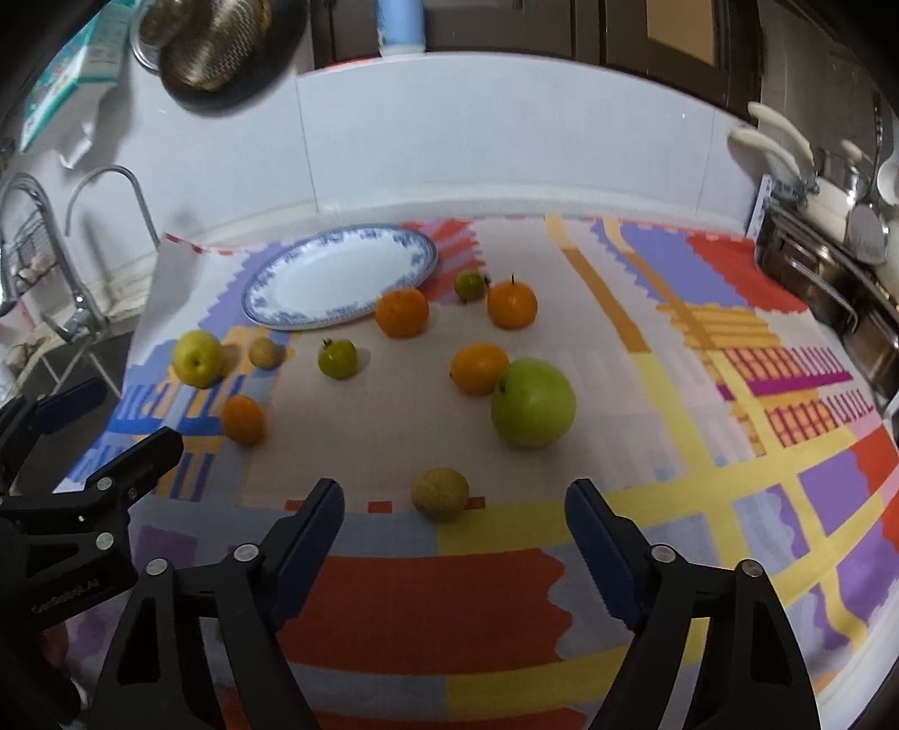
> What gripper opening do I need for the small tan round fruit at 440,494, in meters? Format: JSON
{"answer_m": 0.028}
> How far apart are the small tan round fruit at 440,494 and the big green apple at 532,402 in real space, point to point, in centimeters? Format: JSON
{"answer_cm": 6.4}
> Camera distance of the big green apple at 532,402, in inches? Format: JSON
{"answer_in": 6.6}
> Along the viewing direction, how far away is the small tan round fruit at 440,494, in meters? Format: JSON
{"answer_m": 0.156}
